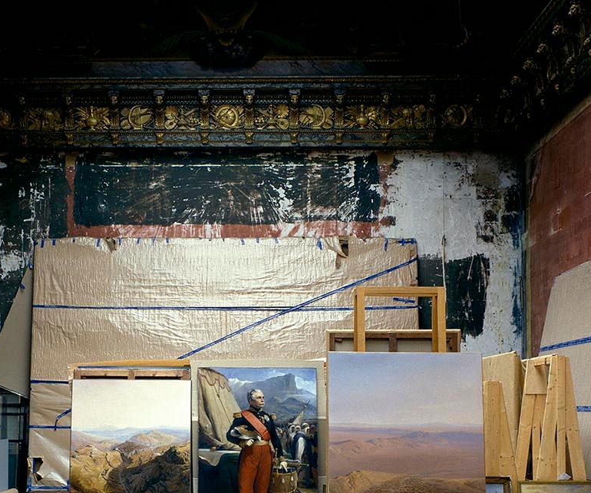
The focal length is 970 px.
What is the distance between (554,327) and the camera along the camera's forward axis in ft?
37.7

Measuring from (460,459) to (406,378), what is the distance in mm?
706

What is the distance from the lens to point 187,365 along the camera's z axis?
29.0 ft

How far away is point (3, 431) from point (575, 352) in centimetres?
770

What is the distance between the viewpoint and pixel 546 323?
11912 millimetres

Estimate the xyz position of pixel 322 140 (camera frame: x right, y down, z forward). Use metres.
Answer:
(0.38, -1.50, 13.81)

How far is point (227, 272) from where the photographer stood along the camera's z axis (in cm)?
1343

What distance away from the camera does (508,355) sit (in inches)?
379

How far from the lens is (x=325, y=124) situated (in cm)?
1382

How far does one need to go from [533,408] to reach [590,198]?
3087 mm

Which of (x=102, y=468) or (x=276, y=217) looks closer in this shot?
(x=102, y=468)

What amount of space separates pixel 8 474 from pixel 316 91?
264 inches

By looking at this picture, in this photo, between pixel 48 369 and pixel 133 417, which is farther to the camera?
pixel 48 369

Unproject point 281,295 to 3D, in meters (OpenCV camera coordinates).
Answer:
(-0.20, 0.68, 13.38)

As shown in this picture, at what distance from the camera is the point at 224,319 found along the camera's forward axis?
43.6ft

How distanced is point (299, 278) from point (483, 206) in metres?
2.81

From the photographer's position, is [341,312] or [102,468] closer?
[102,468]

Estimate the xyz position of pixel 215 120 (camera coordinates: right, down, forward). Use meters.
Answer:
(-1.15, -1.78, 13.80)

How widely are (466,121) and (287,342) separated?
4.04 m

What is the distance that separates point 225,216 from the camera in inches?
542

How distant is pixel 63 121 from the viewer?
13.8m
